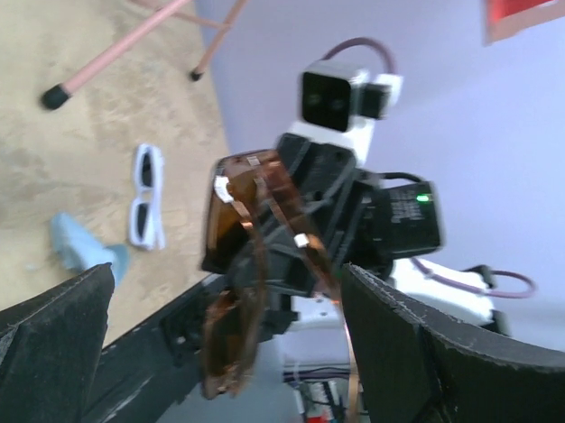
fingertip-to-light blue cloth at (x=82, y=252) distance - 27 cm
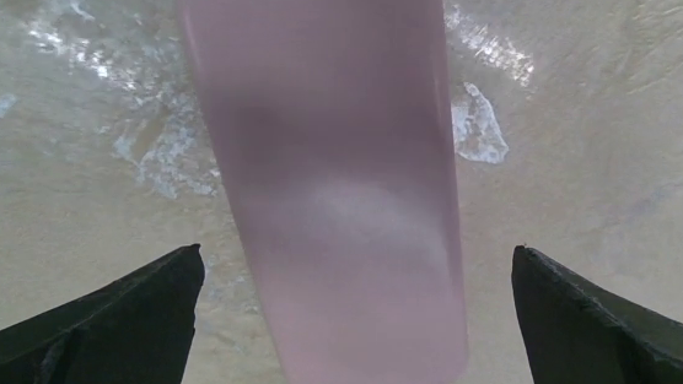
fingertip-to-pink case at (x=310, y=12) distance - 7 cm
